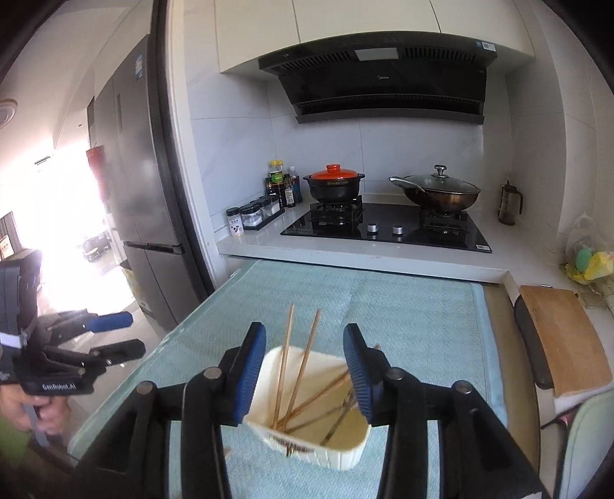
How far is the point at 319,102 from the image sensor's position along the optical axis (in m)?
0.881

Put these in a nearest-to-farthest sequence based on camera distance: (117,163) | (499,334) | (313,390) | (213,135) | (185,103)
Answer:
(313,390)
(499,334)
(185,103)
(213,135)
(117,163)

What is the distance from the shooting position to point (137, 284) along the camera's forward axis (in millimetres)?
1514

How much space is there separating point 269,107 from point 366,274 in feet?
3.448

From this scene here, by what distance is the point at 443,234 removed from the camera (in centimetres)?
71.2

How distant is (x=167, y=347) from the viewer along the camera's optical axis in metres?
0.498

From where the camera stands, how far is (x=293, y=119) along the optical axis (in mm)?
1079

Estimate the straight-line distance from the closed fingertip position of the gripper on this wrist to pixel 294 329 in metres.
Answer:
0.413

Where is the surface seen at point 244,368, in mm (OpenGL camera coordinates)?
(-22, -39, -82)

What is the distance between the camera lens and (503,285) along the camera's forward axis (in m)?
0.513

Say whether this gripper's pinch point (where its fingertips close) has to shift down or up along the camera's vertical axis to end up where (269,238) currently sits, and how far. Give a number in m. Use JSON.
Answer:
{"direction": "up", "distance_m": 0.134}

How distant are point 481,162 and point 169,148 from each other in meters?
1.333

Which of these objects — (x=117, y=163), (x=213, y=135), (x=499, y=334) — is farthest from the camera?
(x=117, y=163)

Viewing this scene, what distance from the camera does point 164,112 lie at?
0.605m

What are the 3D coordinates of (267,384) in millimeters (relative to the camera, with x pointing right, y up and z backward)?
(-51, -168, -300)

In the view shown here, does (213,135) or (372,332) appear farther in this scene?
(213,135)

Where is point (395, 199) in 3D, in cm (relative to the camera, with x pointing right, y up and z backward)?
(45.9, 33.0, -107.5)

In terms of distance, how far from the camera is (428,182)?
0.690m

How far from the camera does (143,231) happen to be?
104.7 cm

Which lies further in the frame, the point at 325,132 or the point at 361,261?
the point at 325,132

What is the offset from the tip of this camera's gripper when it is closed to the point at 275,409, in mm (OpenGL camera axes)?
(-43, -177, -173)

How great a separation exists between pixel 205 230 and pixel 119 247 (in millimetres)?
2129

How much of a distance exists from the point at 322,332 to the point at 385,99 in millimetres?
947

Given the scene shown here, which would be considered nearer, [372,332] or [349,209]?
[372,332]

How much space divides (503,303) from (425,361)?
1.050 feet

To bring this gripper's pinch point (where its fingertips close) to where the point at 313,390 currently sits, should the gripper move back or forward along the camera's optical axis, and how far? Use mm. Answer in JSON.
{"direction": "forward", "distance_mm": 174}

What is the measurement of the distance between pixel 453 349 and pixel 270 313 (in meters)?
0.443
